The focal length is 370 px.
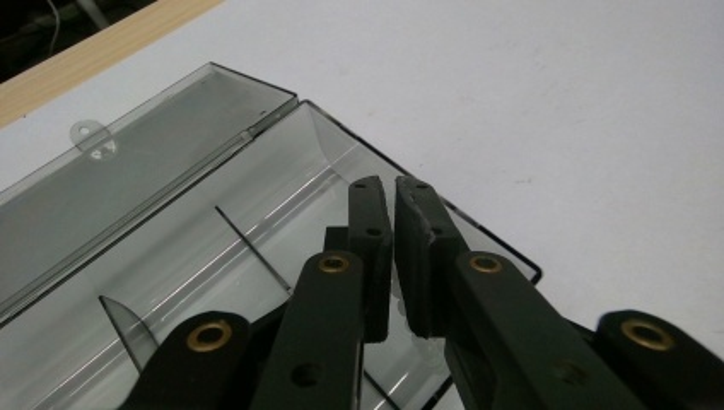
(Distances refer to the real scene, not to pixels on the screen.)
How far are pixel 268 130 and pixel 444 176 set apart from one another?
0.298ft

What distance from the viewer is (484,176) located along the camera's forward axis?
0.626 feet

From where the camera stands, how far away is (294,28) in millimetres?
274

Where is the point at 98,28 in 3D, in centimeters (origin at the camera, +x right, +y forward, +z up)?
(-100.8, 140.3, 67.7)

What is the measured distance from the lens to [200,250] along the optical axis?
184mm

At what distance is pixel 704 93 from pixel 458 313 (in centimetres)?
22.8

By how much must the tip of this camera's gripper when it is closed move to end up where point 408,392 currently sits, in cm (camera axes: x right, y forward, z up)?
(0.8, 3.2, -7.1)

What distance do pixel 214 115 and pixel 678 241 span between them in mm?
249

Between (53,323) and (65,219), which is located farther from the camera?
(65,219)

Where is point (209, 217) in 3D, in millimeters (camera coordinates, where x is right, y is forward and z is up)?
(-80, 194, -6)

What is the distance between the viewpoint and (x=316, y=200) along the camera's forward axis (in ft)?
0.629

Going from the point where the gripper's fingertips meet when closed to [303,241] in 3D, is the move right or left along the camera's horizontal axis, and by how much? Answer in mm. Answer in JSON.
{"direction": "left", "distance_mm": 39}

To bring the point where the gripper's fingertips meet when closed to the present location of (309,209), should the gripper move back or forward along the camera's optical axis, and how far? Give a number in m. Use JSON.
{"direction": "forward", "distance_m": 0.078}

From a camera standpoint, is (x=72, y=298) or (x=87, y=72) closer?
(x=72, y=298)

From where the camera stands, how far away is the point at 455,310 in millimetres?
78

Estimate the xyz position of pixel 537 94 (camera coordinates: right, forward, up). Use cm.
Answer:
(10.2, 21.5, 6.5)

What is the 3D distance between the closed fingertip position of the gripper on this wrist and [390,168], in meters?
0.041

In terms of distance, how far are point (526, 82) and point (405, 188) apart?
164 mm

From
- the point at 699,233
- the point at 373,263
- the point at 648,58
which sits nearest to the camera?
the point at 373,263

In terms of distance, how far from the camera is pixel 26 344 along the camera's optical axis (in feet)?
0.551

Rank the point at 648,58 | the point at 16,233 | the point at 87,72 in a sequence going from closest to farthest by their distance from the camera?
the point at 16,233, the point at 648,58, the point at 87,72

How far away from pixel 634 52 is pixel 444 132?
133 mm

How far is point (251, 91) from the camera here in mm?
209

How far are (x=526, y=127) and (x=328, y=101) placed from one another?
117 mm

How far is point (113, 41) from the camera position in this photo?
323 millimetres

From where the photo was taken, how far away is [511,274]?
70 mm

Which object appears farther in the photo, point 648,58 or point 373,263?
point 648,58
